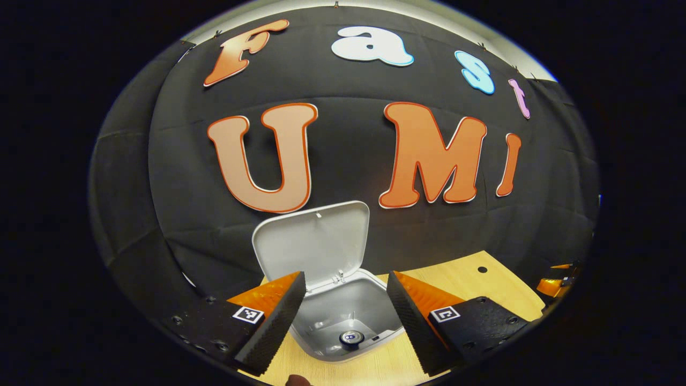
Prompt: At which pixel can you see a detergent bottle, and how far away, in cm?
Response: no detergent bottle in this image

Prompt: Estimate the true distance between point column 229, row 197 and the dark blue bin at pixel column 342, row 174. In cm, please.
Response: not in frame

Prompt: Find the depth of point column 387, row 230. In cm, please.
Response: 49.4 centimetres

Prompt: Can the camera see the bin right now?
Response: yep

